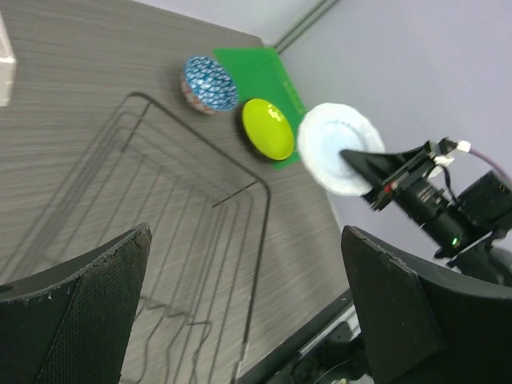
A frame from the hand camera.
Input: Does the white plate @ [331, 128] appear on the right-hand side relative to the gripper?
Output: yes
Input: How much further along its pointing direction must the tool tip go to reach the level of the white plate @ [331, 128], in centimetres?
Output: 29.6
